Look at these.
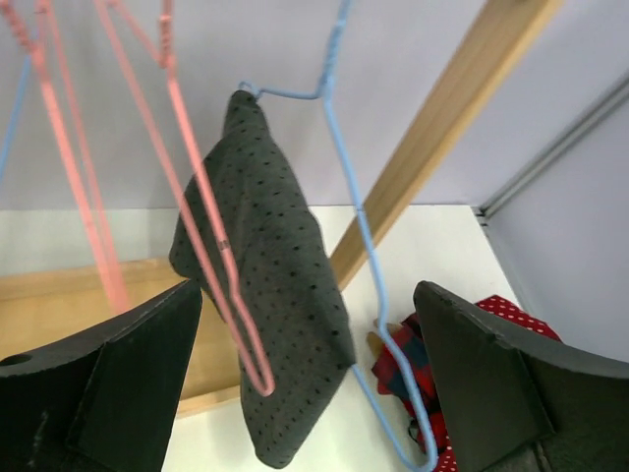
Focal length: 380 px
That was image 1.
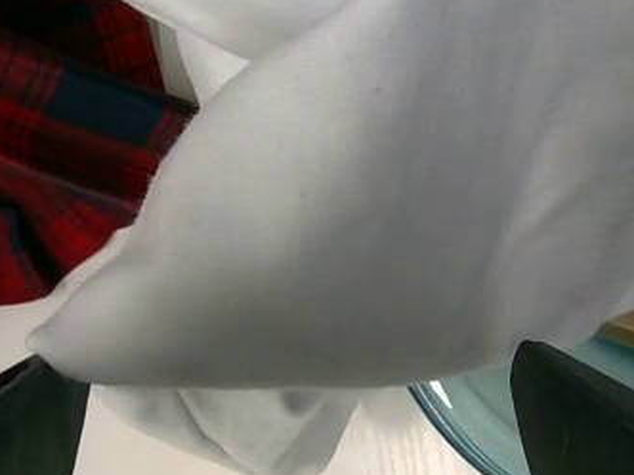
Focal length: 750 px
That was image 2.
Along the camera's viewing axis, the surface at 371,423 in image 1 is 62 cm out.
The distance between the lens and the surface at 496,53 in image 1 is 28 cm.
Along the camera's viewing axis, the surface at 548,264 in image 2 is 15 cm out.
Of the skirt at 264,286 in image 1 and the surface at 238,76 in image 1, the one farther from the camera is the surface at 238,76 in image 1.
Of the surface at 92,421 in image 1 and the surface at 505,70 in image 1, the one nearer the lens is the surface at 92,421 in image 1.
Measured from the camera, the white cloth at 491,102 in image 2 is 13 cm away.
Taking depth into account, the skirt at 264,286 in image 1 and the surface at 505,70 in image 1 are 25 cm apart.
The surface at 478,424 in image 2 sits 21 cm from the camera.
